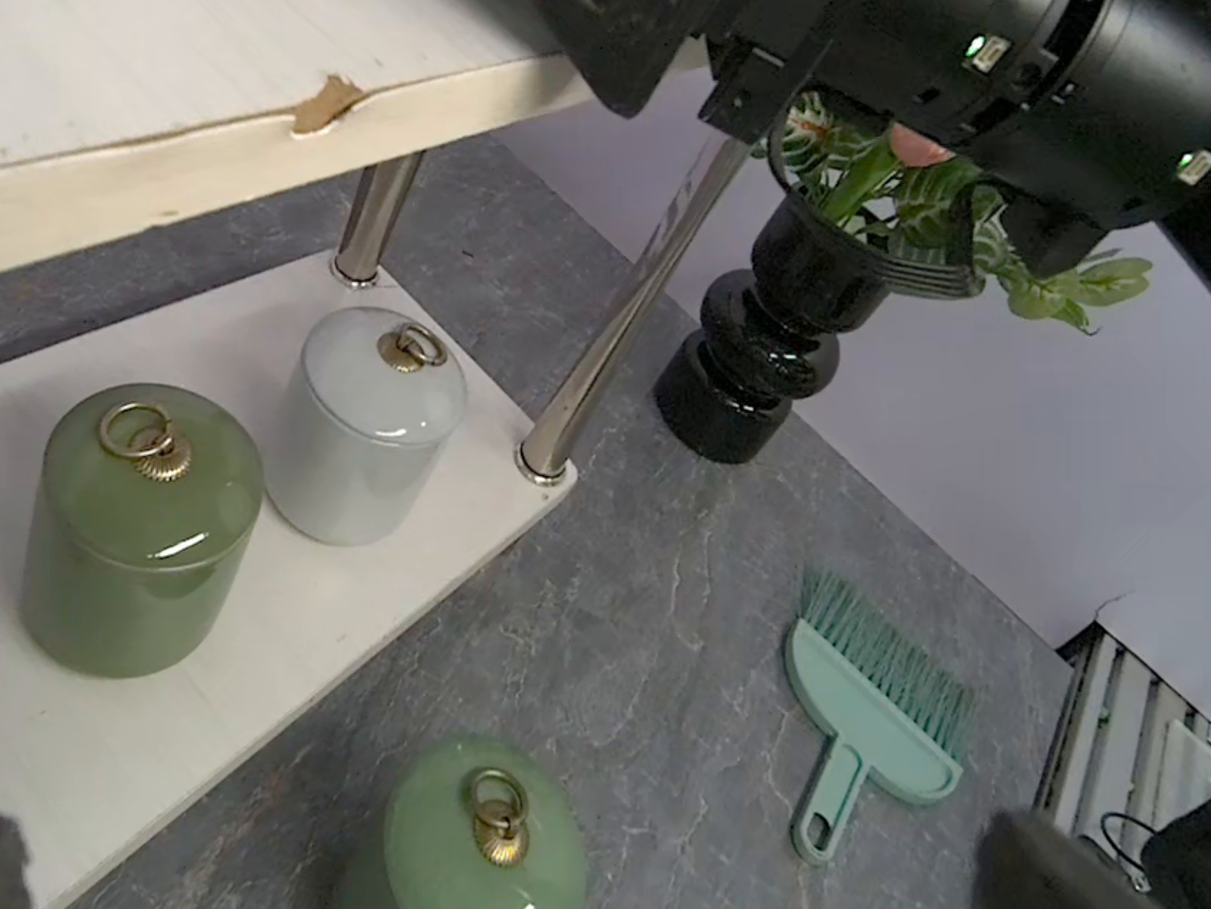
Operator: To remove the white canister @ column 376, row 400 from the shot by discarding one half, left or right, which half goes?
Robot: Left
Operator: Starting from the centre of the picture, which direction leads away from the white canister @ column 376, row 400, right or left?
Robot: Right
